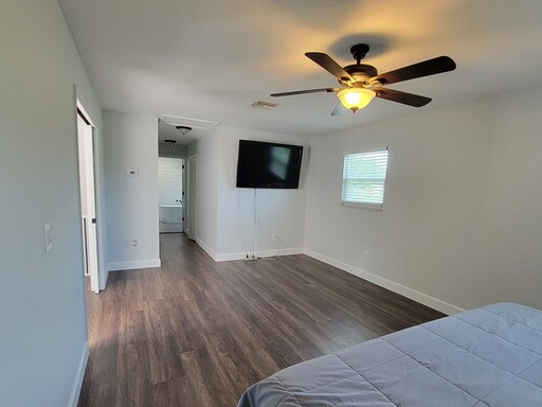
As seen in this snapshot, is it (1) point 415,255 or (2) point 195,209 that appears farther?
(2) point 195,209

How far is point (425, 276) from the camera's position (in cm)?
348

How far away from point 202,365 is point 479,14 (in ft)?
9.64

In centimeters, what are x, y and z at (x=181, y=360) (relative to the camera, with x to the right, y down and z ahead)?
(-73, 128, 225)

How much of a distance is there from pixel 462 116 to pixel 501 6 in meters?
1.89

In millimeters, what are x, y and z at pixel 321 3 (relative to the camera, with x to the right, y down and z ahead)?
(271, -1063, 1566)

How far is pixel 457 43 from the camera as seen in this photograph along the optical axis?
190 centimetres

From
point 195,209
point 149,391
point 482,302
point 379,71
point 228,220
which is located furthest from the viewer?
point 195,209

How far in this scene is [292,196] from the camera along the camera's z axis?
574cm

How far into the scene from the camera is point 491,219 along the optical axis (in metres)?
2.87

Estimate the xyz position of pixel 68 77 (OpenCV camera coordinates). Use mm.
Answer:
(-1328, -816, 1933)

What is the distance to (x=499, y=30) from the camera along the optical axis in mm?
1725

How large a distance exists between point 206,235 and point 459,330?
483cm

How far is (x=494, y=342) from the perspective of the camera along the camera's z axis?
4.55 feet

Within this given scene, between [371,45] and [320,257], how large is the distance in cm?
408

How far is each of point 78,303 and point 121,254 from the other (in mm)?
2568

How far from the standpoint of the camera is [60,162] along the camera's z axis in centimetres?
168

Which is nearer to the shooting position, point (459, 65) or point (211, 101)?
point (459, 65)

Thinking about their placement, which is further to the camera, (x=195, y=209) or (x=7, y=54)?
(x=195, y=209)

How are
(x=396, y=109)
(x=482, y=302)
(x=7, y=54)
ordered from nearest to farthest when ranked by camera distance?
(x=7, y=54), (x=482, y=302), (x=396, y=109)

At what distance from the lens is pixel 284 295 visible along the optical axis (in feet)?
12.1

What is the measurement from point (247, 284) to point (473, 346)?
303cm

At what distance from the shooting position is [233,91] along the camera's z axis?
3037 mm
